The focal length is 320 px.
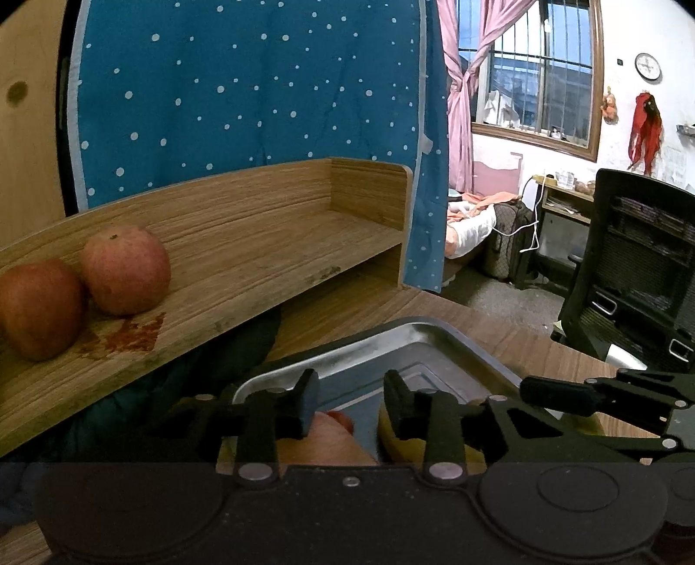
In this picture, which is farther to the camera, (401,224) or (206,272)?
(401,224)

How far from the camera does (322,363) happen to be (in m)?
0.247

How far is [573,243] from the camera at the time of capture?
1.691m

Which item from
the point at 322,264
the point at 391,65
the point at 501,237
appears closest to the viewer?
the point at 322,264

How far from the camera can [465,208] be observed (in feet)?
6.242

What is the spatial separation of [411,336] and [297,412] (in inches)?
7.65

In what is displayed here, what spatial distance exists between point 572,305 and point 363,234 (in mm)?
702

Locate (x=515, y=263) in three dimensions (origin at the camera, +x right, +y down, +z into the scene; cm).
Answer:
(107.4, -23.5, 191.2)

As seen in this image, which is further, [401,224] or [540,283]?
[540,283]

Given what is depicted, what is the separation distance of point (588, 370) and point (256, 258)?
0.326 meters

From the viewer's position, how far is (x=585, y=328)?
68.8 centimetres

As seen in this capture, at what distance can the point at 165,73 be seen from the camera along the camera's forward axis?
191mm

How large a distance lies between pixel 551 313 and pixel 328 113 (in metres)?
1.893

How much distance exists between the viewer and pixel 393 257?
14.32 inches

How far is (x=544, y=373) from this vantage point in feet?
0.811

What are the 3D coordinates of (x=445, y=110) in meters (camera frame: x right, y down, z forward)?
(0.144, -0.287, 0.419)

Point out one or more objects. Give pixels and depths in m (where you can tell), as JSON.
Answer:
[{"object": "apple", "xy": [330, 443], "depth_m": 0.129}, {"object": "dark cloth", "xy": [209, 361], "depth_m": 0.216}, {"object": "metal tray", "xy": [417, 343], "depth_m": 0.280}, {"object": "banana", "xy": [408, 450], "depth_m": 0.165}, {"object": "office chair", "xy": [643, 270]}, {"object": "small red fruit", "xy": [341, 420]}]

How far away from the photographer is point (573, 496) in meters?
0.042
